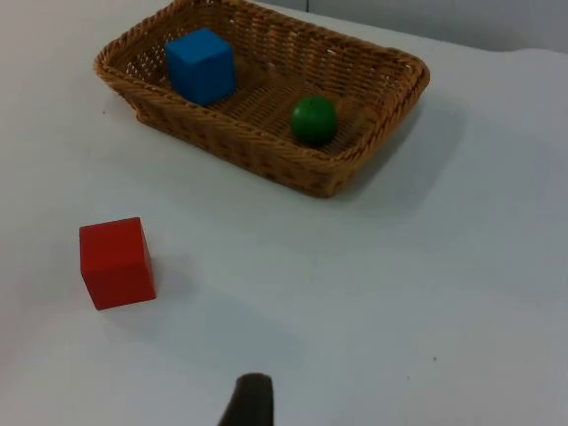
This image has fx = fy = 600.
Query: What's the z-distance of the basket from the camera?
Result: 526 millimetres
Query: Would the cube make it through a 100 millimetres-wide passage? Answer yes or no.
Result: yes
